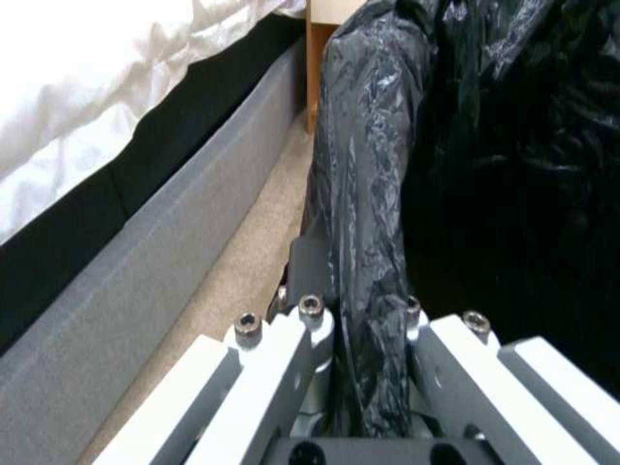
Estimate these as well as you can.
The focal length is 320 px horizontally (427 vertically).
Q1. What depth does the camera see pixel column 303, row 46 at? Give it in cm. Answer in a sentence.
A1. From the lens, pixel column 303, row 46 is about 106.8 cm away.

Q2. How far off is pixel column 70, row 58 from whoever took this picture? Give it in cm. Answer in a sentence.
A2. The distance between the camera and pixel column 70, row 58 comes out to 29.7 cm.

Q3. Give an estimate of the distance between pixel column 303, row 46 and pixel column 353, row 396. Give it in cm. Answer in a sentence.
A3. As the crow flies, pixel column 303, row 46 to pixel column 353, row 396 is 110.5 cm.

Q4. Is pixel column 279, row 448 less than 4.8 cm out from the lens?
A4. no

